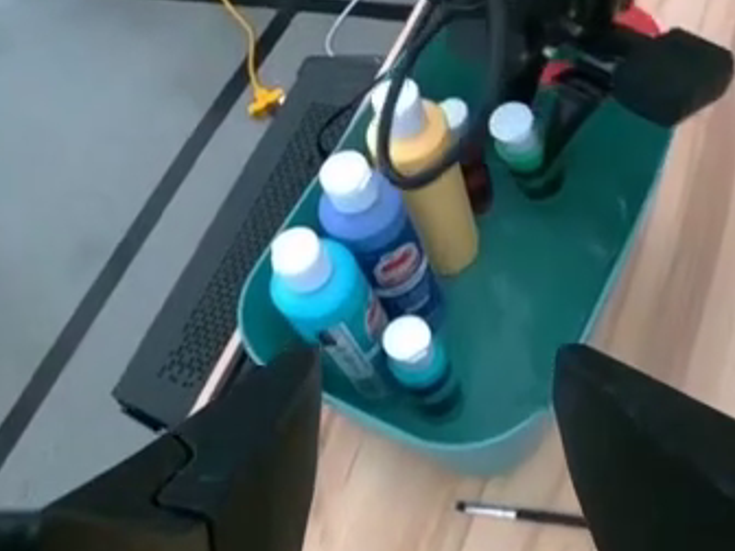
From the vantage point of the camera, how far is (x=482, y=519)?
0.428 m

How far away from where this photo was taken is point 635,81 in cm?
34.4

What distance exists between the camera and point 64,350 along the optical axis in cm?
170.2

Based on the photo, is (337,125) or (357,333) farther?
(337,125)

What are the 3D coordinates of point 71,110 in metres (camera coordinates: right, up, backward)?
(-0.914, 0.510, -2.180)

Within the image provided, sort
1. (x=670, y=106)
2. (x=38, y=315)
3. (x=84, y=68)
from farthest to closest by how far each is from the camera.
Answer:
(x=84, y=68)
(x=38, y=315)
(x=670, y=106)

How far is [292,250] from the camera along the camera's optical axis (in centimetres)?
36.5

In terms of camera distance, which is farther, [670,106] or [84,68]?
[84,68]

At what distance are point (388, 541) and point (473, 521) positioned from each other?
54mm

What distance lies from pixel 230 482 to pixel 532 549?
15.29 inches

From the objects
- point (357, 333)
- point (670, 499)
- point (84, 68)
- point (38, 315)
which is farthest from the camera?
point (84, 68)

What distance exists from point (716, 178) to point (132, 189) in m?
1.689

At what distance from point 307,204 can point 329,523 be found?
20.3cm

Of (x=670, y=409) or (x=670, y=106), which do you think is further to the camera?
(x=670, y=106)

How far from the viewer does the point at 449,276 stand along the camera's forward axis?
20.38 inches

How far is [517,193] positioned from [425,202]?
12.2cm

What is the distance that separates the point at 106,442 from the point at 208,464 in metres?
1.609

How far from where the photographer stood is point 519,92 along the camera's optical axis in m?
0.435

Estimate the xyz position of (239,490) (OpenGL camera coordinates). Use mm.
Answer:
(-12, -20, -68)

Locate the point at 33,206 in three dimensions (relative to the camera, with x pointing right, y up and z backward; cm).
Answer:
(-94.0, 19.5, -199.9)

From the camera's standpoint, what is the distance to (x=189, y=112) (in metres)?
2.023

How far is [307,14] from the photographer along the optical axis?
2.106 meters

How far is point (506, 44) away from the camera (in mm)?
336
